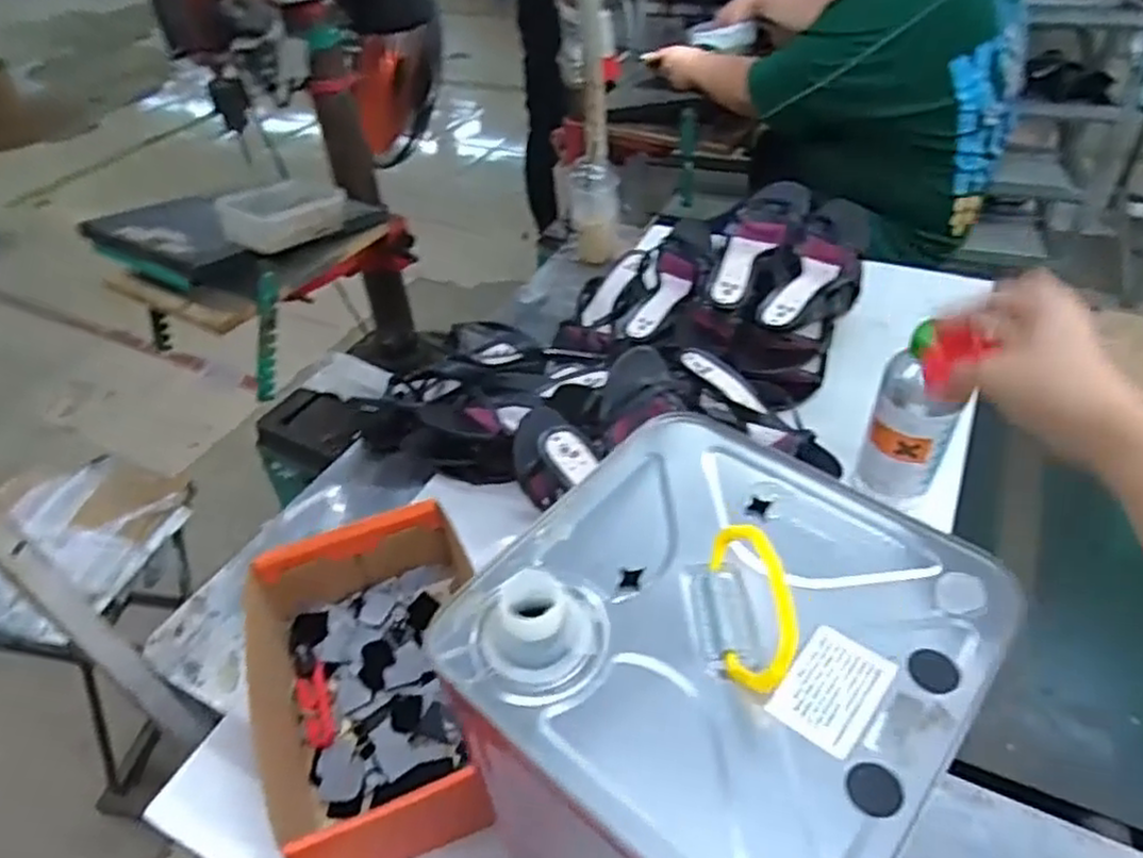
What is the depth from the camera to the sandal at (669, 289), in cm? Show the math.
Edges: (699, 220), (646, 340)
Actual span parallel to the image plane ≈ 20.0 cm
Span in the image = sqrt((699 - 646)^2 + (340 - 220)^2) = 131 px
Focal length ≈ 750 px
Depth = focal length * actual span / span in the image = 750 * 20.0 / 131 = 114.5 cm
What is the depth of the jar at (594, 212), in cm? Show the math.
Edges: (593, 162), (595, 264)
Actual span parallel to the image plane ≈ 18.7 cm
Span in the image = sqrt((595 - 593)^2 + (264 - 162)^2) = 102 px
Depth = focal length * actual span / span in the image = 750 * 18.7 / 102 = 137.5 cm
